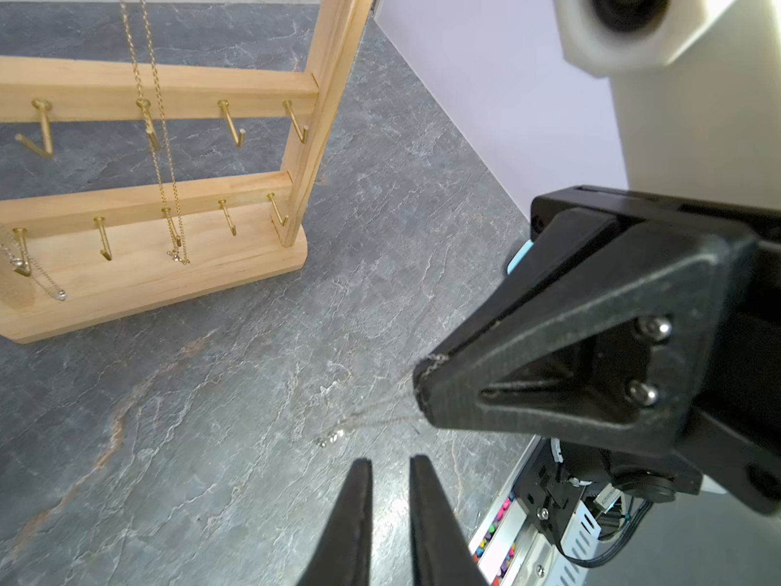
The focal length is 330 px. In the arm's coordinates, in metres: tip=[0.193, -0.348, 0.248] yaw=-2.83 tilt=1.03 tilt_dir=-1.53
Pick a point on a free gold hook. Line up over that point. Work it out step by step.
Free gold hook: pixel (40, 104)
Where the gripper would land: (273, 479)
Error right in the picture: about -0.152 m
Error up in the picture: about 0.142 m
Picture right, in the arm's axes = (cos(yaw), sin(yaw)) = (cos(-2.83), sin(-2.83)) = (-0.952, -0.307)
Picture up, in the arm's axes = (-sin(yaw), cos(yaw)) = (0.307, -0.952)
Move = error right * picture right + error up * picture up = -0.152 * (-0.952, -0.307) + 0.142 * (0.307, -0.952) = (0.188, -0.089) m
Target = tip + move = (0.193, -0.348) + (0.188, -0.089) = (0.381, -0.437) m
Distance to move = sqrt(0.188^2 + (-0.089)^2) = 0.208 m
Lined up already (within 0.02 m)? 0.208 >= 0.02, so no
